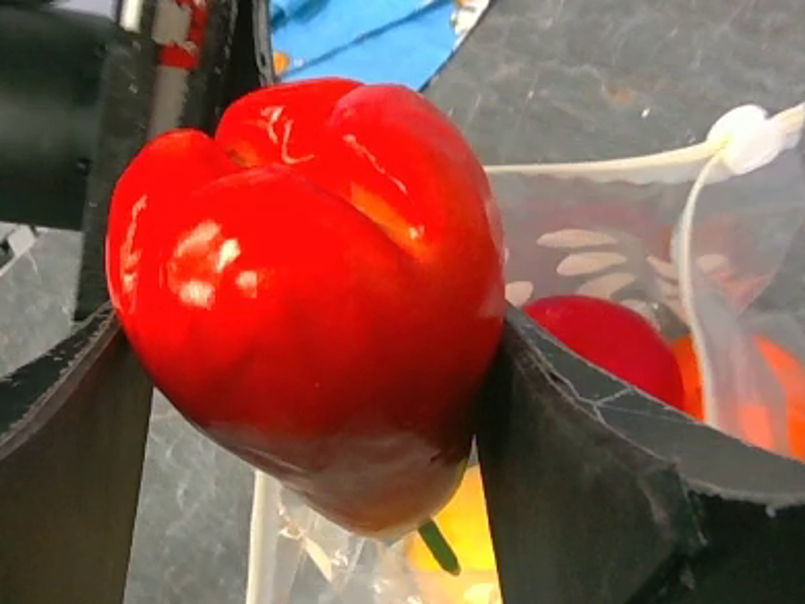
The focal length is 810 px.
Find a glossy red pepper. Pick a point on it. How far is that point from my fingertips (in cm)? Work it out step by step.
Where the fingertips would meet: at (312, 300), depth ≈ 14.9 cm
Glossy red pepper: at (307, 257), depth ≈ 9.4 cm
Forward = object depth - fingertip depth = 9.4 - 14.9 = -5.5 cm
Right of the fingertips ≈ 0.0 cm
Down from the fingertips ≈ -1.1 cm
Distance = √(forward² + right² + down²) = √((-5.5)² + 0.0² + (-1.1)²) = 5.6 cm
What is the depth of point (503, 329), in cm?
11.9
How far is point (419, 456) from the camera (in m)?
0.12
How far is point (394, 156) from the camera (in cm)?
10.2
